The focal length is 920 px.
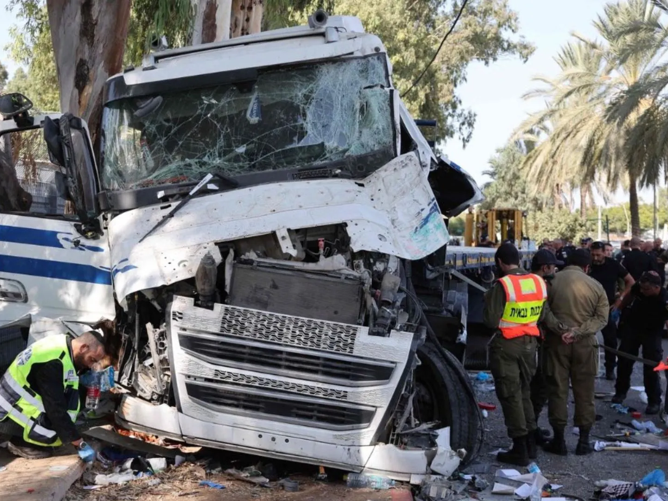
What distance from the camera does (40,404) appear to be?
20.0 feet

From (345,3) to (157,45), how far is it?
74.3ft

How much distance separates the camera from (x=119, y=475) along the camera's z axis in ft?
19.9

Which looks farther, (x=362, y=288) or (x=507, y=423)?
(x=507, y=423)

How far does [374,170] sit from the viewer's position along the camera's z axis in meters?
6.51

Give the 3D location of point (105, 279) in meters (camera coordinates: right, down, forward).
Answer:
(-1.60, 0.20, 6.40)

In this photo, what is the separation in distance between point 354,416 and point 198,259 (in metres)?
1.39

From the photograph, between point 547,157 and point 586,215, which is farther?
point 586,215

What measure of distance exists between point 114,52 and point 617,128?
1650 cm

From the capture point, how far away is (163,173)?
660cm

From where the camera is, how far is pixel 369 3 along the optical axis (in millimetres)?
28915

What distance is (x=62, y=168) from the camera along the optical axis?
646cm

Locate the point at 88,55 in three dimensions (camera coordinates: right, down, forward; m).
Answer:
(-2.73, -2.16, 10.15)

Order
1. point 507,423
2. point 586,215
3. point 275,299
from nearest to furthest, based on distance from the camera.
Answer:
1. point 275,299
2. point 507,423
3. point 586,215

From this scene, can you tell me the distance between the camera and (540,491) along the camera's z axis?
253 inches

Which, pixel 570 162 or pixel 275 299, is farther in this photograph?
pixel 570 162

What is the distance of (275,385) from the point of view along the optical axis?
5.69m

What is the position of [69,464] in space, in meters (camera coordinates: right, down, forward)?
(-1.72, 1.39, 5.95)

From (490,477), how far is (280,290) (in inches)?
95.6

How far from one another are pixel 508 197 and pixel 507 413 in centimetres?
5844

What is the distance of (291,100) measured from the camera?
22.1 feet

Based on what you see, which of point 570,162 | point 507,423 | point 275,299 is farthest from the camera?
point 570,162

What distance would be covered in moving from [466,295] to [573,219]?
112 feet
